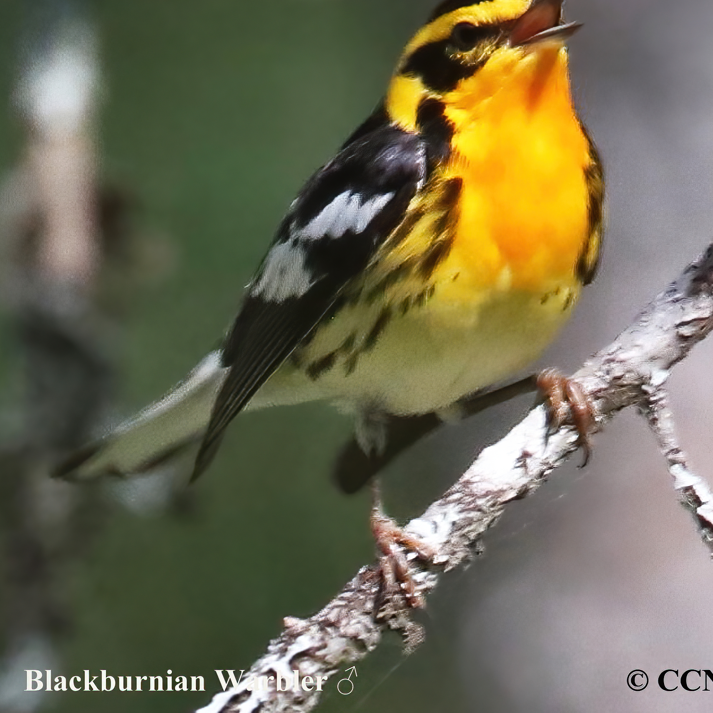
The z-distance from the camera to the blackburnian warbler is 260 millimeters.
